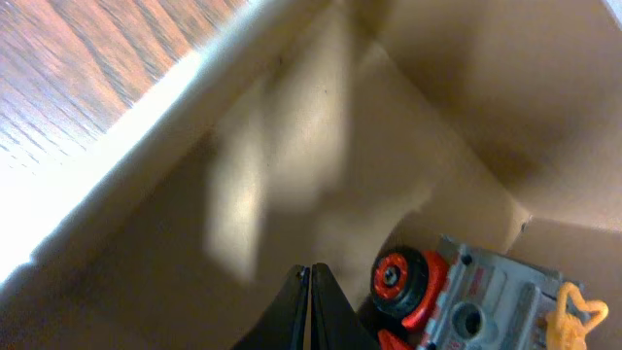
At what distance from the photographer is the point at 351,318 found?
0.065 meters

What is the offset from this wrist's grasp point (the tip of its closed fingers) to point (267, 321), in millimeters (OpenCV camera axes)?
(-8, -4, -30)

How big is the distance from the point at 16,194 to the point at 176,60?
80mm

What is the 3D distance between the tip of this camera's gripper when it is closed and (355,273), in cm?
7.1

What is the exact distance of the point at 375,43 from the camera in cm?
16.3

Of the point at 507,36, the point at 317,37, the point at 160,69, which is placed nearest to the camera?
the point at 507,36

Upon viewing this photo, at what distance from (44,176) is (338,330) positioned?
0.128 meters

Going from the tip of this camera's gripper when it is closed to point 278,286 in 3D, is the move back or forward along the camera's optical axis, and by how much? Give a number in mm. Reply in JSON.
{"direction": "forward", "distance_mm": 60}

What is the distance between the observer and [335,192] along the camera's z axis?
6.25 inches

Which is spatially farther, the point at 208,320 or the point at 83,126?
the point at 208,320

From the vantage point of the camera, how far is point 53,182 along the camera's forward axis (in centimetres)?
12.2

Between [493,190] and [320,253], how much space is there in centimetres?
11.0

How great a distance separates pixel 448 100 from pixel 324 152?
0.070 metres

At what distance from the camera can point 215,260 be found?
14.7cm

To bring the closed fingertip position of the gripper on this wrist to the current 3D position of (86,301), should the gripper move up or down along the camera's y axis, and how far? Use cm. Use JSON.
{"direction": "down", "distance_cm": 1.9}

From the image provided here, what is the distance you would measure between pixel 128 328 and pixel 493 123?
193 millimetres

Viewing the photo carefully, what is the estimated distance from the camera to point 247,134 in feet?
0.487

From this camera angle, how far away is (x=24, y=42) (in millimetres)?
119

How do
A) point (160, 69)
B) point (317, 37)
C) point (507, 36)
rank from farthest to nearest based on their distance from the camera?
point (317, 37) → point (160, 69) → point (507, 36)

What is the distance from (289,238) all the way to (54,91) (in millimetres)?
116

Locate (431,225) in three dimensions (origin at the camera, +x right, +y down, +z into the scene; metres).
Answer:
(0.068, 0.028, 0.172)

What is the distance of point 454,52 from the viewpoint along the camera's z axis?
0.138 metres

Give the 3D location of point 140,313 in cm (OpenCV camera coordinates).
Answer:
(-7.4, 6.2, 13.9)

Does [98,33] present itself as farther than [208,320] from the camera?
No

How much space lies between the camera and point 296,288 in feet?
0.257

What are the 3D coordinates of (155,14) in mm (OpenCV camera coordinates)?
(-64, -68, 133)

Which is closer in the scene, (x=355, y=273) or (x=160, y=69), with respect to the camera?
(x=160, y=69)
